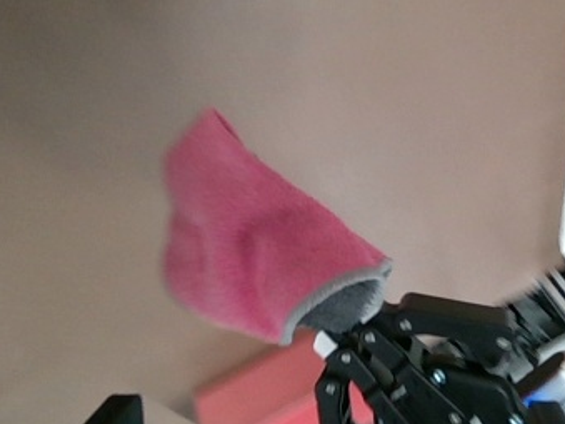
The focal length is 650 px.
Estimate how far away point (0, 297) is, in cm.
64.5
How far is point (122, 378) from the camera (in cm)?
85.5
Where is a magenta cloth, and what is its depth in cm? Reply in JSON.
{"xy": [259, 257], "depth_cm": 34.4}
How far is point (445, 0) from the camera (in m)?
0.64
